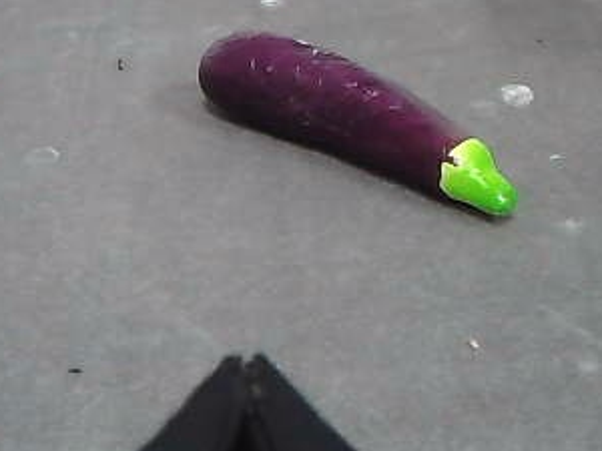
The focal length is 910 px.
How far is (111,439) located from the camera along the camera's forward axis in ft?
0.893

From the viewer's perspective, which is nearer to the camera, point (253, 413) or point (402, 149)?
point (253, 413)

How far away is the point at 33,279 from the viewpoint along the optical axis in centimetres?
33.6

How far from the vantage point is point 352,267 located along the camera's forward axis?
0.341m

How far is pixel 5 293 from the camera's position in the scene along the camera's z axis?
0.329 m

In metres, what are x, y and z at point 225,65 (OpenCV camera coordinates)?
(-0.035, -0.075, 0.422)

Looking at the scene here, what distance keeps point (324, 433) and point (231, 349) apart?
0.203 m

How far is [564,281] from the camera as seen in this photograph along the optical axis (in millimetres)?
333

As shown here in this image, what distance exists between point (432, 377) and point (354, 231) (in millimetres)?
83

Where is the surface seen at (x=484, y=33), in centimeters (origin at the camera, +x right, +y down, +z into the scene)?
(10.3, -10.9, 51.8)

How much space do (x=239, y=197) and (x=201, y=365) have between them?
102 mm

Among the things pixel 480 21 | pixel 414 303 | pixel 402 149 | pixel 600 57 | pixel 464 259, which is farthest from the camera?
pixel 480 21

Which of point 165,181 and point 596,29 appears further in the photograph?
point 596,29

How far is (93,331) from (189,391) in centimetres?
4.6

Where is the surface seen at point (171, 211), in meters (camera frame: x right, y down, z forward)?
(-0.053, -0.006, 0.372)

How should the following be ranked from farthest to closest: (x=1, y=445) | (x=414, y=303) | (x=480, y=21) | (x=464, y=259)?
(x=480, y=21) → (x=464, y=259) → (x=414, y=303) → (x=1, y=445)

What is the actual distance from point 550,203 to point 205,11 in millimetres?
271

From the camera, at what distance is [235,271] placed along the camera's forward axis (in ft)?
1.115

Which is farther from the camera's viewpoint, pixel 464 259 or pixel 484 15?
pixel 484 15

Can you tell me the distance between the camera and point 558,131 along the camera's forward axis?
42.4 centimetres

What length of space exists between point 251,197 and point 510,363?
13.3cm

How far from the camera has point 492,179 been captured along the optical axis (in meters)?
0.358

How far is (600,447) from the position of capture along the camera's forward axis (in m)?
0.271
